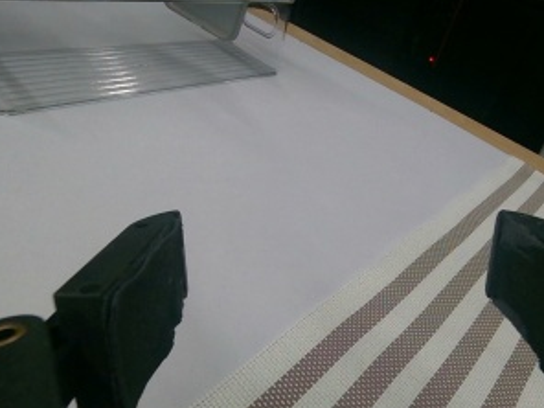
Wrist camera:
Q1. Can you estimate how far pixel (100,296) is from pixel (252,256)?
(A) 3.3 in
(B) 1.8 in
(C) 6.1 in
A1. C

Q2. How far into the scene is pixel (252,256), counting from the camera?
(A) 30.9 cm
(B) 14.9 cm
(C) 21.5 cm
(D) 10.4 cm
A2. C

